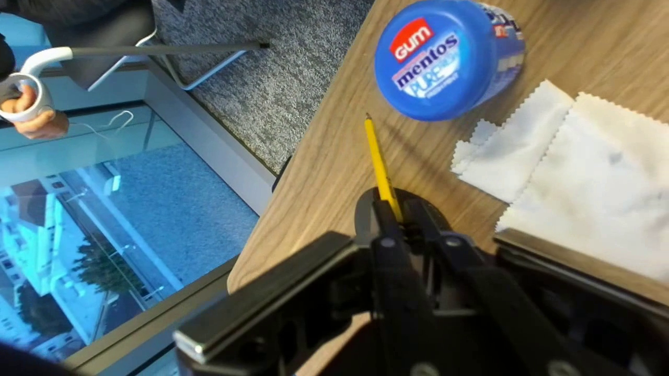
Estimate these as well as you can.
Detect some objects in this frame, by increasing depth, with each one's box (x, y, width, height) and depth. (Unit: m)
blue gum container: [375, 0, 150, 121], 0.166 m
white cloth: [497, 93, 172, 190], 0.229 m
white cloth: [454, 80, 120, 123], 0.255 m
black chair: [44, 0, 224, 90], 0.929 m

